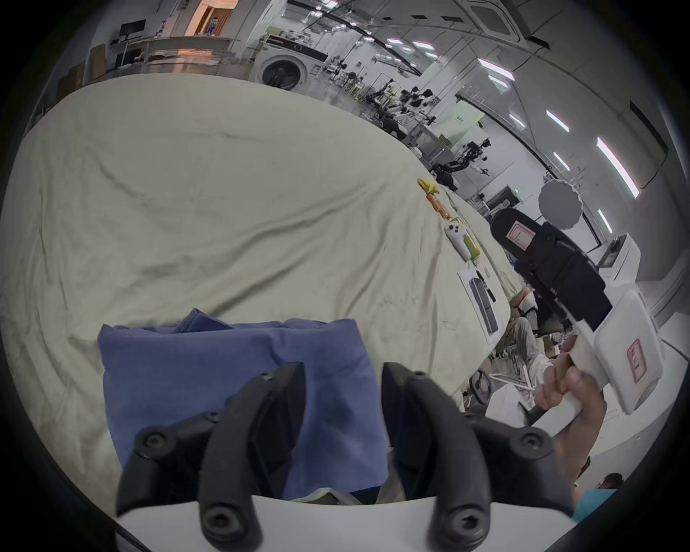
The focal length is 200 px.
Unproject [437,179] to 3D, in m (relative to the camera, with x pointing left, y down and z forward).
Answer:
(-1.909, -2.006, 3.640)

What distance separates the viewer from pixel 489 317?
1.570ft

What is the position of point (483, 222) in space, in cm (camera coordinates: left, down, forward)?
(-173.0, -67.3, 211.8)

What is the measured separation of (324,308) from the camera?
0.792 feet

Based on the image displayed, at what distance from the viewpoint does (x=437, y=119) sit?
486.9 cm

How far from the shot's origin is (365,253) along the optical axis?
328mm

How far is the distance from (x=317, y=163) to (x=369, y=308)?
1.027 ft

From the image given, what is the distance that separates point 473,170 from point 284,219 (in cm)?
502.1

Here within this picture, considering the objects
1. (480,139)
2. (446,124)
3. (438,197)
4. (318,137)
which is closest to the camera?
(318,137)

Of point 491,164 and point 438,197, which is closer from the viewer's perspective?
point 438,197

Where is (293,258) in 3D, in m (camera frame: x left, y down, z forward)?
(0.066, -0.022, 0.248)

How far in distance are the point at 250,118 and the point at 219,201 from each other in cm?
30.6

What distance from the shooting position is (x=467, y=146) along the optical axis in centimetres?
319.3

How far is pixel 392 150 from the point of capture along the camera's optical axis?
31.22 inches

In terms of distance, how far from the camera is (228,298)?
18.3cm

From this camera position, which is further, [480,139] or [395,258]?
[480,139]

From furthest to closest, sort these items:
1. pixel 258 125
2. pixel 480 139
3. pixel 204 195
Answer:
pixel 480 139 > pixel 258 125 > pixel 204 195

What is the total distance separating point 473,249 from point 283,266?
24.97 inches

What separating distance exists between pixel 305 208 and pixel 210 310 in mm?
204

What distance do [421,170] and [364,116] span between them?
4.667m

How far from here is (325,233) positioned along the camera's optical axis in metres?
0.299

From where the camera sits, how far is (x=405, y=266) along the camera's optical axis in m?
0.374

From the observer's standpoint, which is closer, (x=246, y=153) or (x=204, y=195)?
(x=204, y=195)
